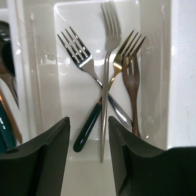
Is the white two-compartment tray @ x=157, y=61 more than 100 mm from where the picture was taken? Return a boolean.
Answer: True
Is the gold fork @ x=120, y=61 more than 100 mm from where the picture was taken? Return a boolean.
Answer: True
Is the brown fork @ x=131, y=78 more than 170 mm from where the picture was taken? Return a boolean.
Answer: True
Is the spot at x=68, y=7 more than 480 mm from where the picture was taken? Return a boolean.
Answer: False
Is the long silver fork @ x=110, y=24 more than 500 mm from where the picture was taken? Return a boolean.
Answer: False
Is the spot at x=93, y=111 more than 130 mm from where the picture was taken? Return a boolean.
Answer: True
